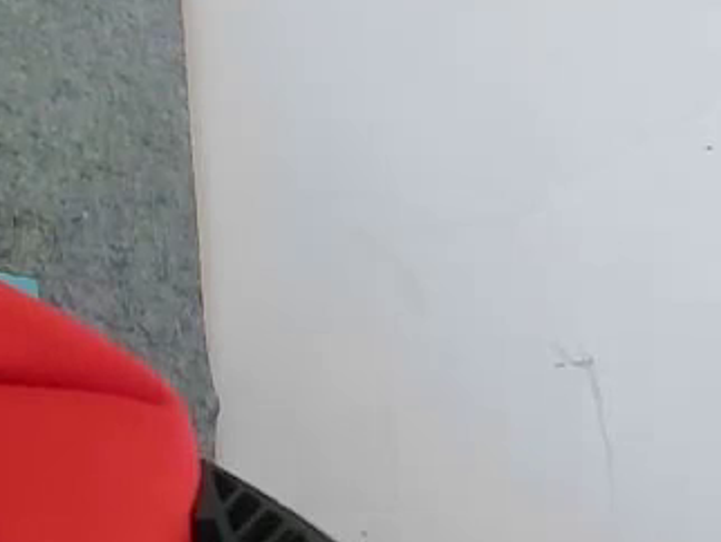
Q1. How far does pixel (x=101, y=54) lie from the point of view of this shot?
1) 0.92 m
2) 0.49 m
3) 0.26 m
A1. 2

Q2. the depth at the white wall at (x=560, y=97)?
1) 0.46 m
2) 0.64 m
3) 0.33 m
4) 0.91 m
A2. 1

Q3. Distance, the white wall at (x=560, y=97) to pixel (x=457, y=68)?
1) 0.03 m
2) 0.05 m
A3. 2

Q4. How far is pixel (x=663, y=404) from me, looking through this camera?
1) 0.27 m
2) 0.42 m
3) 0.65 m
A4. 2

Q5. Determine the distance from pixel (x=133, y=346) to pixel (x=663, y=404).
1) 0.41 m
2) 0.23 m
3) 0.73 m
A5. 2

